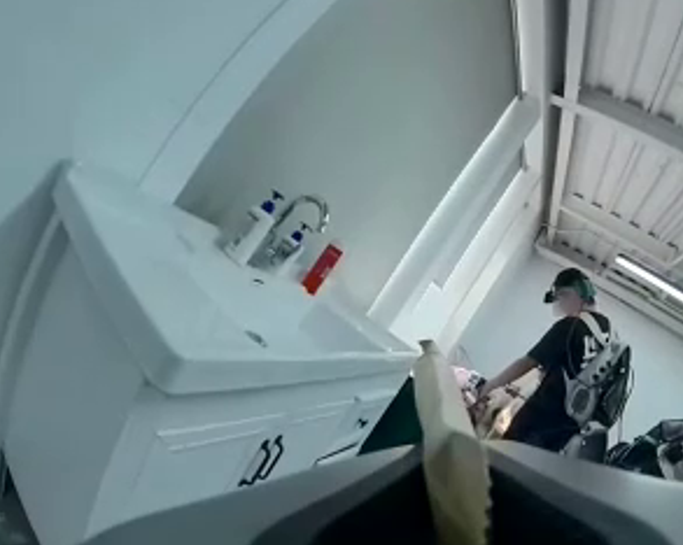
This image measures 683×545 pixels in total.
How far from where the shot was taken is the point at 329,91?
1.111 m

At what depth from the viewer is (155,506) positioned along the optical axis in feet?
1.587

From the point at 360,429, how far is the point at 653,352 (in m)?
4.373

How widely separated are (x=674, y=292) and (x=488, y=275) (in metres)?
2.147

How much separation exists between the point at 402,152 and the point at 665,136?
1.839 metres

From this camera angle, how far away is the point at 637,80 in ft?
5.103

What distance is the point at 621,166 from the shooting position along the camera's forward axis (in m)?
2.333

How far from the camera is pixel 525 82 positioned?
195.0cm

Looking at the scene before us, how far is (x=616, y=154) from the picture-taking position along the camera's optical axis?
2.269 meters

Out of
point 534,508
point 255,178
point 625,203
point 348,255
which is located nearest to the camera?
point 534,508

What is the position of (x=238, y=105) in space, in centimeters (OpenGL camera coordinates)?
(-24.8, 37.6, -78.8)

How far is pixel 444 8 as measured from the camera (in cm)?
119.6

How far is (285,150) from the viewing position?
113.3 centimetres

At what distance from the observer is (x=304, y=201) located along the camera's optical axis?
962mm

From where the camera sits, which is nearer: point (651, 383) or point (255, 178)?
point (255, 178)

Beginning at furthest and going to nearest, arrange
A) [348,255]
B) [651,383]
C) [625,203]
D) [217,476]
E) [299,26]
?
[651,383] → [625,203] → [348,255] → [299,26] → [217,476]

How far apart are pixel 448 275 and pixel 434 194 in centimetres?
119.8

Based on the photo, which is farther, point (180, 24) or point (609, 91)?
point (609, 91)

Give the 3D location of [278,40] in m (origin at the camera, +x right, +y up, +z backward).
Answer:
(-0.169, 0.526, -0.749)

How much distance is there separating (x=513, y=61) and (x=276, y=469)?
237.9cm

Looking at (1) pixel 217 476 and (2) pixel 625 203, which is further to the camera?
(2) pixel 625 203

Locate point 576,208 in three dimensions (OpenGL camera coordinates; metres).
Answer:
(2.545, 0.730, -3.251)

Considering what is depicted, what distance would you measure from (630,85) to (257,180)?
2.363 metres
